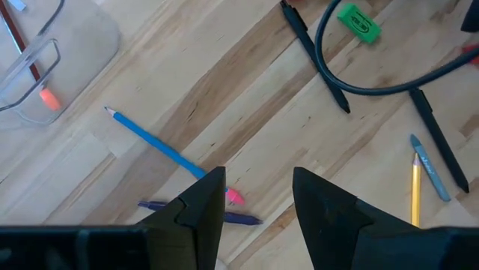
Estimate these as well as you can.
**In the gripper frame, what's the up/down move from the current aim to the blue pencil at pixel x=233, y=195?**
10.3 cm down in the wrist view.

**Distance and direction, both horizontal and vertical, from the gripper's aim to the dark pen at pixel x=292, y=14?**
4.6 cm right and 9.2 cm up to line up with the dark pen at pixel x=292, y=14.

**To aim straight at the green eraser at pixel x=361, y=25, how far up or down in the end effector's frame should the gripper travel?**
The green eraser at pixel x=361, y=25 is 8.2 cm up.

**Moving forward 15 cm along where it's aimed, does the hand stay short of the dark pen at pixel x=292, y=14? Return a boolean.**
true

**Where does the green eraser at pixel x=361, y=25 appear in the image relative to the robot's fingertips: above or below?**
The green eraser at pixel x=361, y=25 appears above the robot's fingertips in the image.

